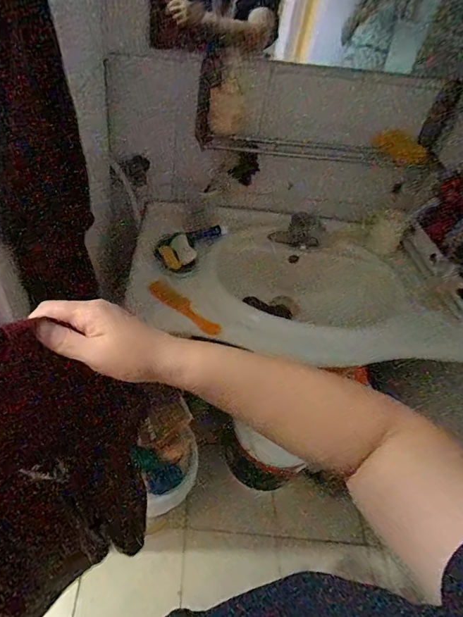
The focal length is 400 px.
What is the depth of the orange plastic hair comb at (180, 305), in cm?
87.0
